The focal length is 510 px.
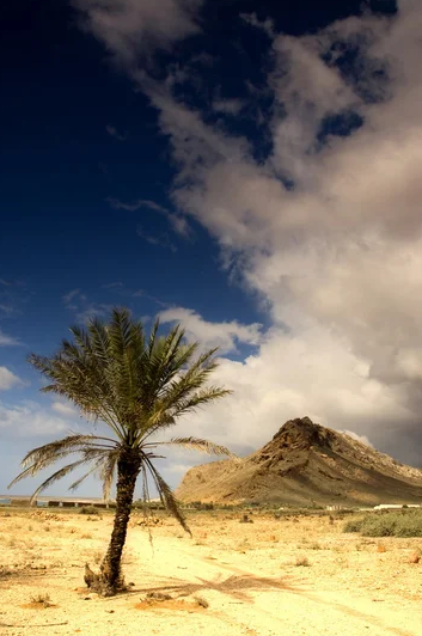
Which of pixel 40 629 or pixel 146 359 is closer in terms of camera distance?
pixel 40 629

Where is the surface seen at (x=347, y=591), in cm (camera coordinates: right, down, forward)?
(367, 739, 1363)

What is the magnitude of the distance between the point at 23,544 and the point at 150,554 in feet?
20.6

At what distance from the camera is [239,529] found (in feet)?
120

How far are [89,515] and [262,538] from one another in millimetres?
25444

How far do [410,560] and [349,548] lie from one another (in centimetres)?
520

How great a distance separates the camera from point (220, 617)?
10.3m

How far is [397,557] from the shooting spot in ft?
63.9

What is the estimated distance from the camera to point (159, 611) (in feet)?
35.0

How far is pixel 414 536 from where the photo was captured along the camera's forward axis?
28163mm

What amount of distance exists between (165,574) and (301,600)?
18.2 feet

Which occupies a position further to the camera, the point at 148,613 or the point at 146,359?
the point at 146,359

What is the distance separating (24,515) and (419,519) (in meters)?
33.8

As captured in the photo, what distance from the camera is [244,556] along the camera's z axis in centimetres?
2149

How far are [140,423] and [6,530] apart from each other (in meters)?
23.2

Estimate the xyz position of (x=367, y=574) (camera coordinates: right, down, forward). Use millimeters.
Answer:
(4953, 8144, 16014)

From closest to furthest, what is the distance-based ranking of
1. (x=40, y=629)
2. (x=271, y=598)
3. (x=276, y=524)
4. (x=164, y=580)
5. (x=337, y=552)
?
(x=40, y=629) → (x=271, y=598) → (x=164, y=580) → (x=337, y=552) → (x=276, y=524)

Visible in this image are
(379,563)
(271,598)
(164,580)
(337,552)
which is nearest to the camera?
(271,598)

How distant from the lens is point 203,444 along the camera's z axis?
12899mm

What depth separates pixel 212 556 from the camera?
21.7 m

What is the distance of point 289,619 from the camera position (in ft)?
33.8

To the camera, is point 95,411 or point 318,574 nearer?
point 95,411

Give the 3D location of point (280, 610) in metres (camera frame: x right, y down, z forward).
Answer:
(1.54, 6.52, 11.20)
